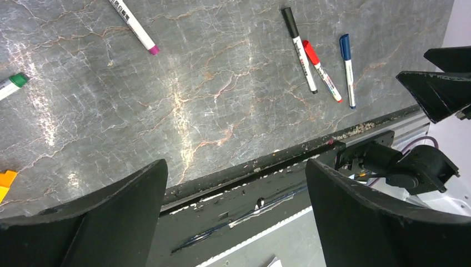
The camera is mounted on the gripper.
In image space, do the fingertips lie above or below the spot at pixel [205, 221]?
The fingertips appear above the spot at pixel [205, 221] in the photo.

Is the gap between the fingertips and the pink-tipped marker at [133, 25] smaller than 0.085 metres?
No

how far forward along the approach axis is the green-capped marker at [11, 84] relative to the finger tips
Roughly 77 millimetres ahead of the tips.

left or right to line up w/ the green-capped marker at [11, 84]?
Left!

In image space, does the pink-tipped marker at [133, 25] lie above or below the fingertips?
The pink-tipped marker at [133, 25] appears above the fingertips in the photo.

